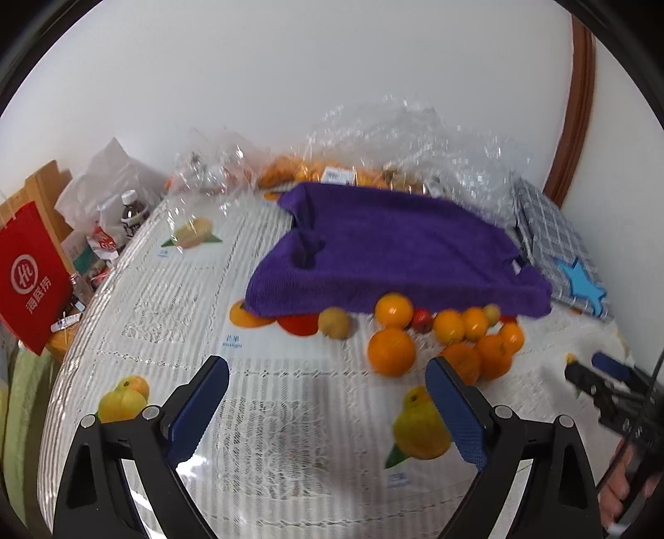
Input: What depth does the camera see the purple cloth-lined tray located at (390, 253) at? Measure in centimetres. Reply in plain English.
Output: The purple cloth-lined tray located at (390, 253) sits 30.6 cm from the camera.
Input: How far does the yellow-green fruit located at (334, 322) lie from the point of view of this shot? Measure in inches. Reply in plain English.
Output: Relative to the camera, the yellow-green fruit located at (334, 322) sits at a depth of 8.2 in.
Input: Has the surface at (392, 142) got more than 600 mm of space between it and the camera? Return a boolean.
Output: false
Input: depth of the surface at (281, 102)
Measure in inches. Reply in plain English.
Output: From where the picture was taken, the surface at (281, 102) is about 15.9 in away.
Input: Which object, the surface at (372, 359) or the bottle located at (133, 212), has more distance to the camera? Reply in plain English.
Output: Seen from the camera, of the surface at (372, 359) and the bottle located at (133, 212) the further one is the bottle located at (133, 212).
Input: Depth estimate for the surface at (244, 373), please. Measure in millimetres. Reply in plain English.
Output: The distance from the camera to the surface at (244, 373) is 186 mm.
